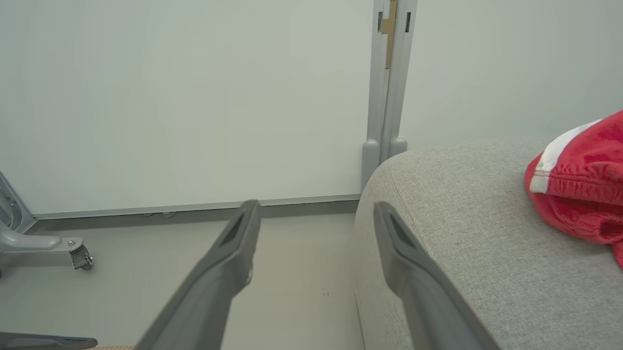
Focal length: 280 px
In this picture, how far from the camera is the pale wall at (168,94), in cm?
60.7 centimeters
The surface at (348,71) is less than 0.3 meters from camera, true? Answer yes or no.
No
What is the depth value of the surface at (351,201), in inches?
33.5 inches
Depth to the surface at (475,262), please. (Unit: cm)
23.3 centimeters
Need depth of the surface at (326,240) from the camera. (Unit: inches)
28.5 inches
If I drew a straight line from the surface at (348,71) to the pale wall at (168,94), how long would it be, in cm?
38.7 centimeters
